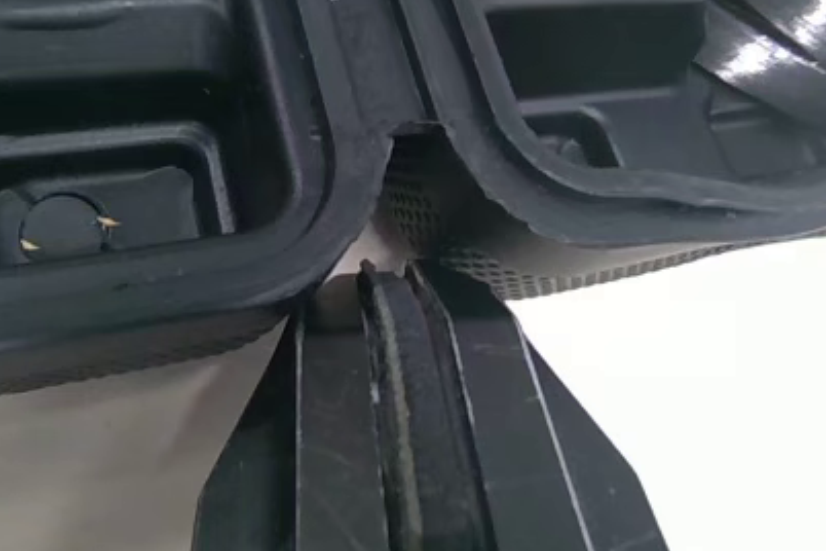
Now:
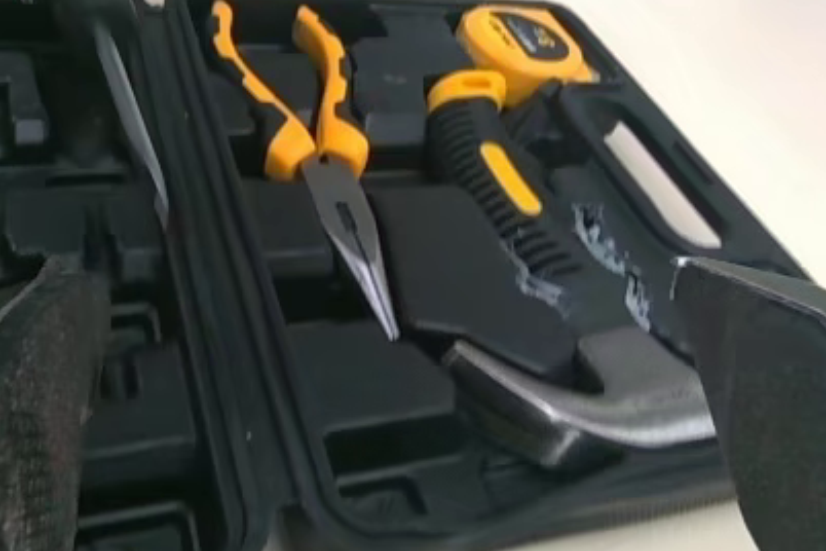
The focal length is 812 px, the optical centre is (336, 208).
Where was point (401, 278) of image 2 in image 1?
out of view
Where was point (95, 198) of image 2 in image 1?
out of view
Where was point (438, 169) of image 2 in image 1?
out of view
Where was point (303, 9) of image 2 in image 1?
out of view
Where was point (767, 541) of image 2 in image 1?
on the gripper
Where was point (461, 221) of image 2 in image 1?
out of view
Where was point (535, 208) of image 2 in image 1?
out of view
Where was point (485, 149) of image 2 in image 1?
out of view
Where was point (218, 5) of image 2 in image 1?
out of view
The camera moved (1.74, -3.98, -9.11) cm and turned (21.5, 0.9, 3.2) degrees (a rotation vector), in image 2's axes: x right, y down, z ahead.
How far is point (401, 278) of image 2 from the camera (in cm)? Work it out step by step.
Same point in image 1: out of view, so can't triangulate
Estimated depth ≈ 22.7 cm
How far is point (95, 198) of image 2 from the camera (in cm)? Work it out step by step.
Same point in image 1: out of view, so can't triangulate
Estimated depth ≈ 23.3 cm
